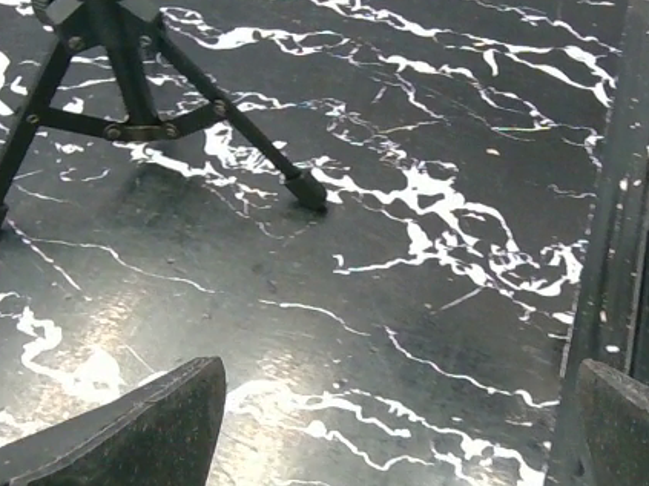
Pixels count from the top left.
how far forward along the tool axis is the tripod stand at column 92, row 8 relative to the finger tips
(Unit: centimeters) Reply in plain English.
In the pointing direction, the distance still to close between the jaws and the tripod stand at column 92, row 8 is 15.2 cm.
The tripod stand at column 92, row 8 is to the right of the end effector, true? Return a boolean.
false
